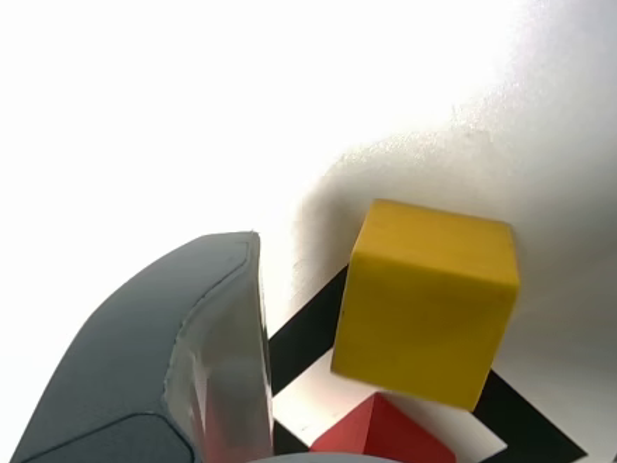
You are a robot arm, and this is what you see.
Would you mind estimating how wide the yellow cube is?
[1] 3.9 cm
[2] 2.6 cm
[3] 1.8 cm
1
